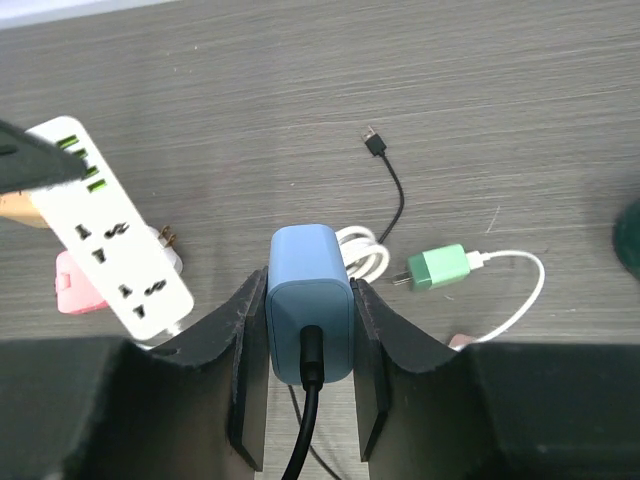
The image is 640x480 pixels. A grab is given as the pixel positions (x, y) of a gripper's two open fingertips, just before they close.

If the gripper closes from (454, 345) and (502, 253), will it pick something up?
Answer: No

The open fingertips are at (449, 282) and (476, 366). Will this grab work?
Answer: No

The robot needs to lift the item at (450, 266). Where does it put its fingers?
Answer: [[433, 243], [451, 296]]

